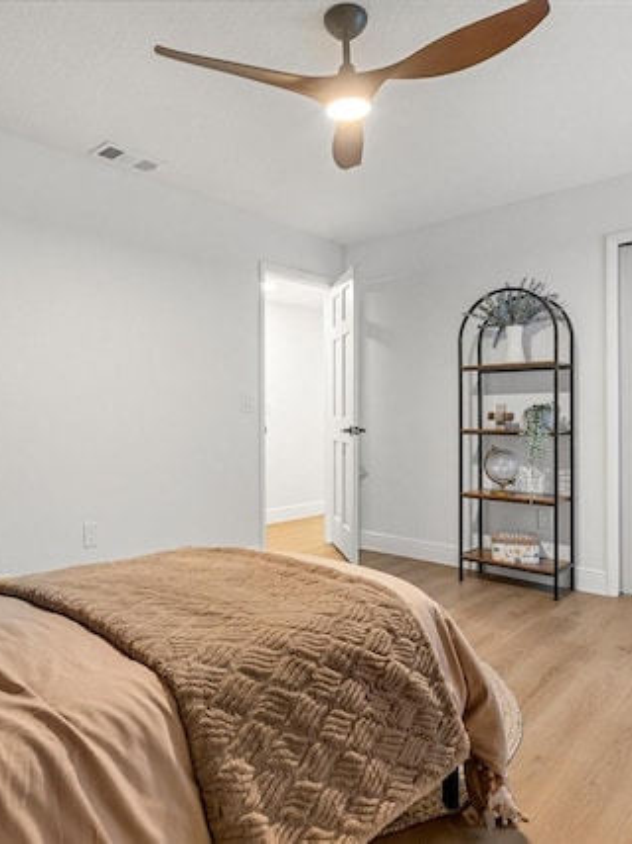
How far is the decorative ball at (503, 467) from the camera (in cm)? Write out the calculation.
Endpoints: (502, 447), (502, 488)
Real span ≈ 25.5 cm
Span in pixels = 488 − 447 = 41 px
Focal length ≈ 620 px
Distance = focal length × real span / span in pixels = 620 × 25.5 / 41 = 385.6 cm
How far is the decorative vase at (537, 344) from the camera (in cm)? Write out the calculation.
Endpoints: (536, 321), (536, 362)
Real span ≈ 25.2 cm
Span in pixels = 362 − 321 = 41 px
Distance = focal length × real span / span in pixels = 620 × 25.2 / 41 = 381.1 cm
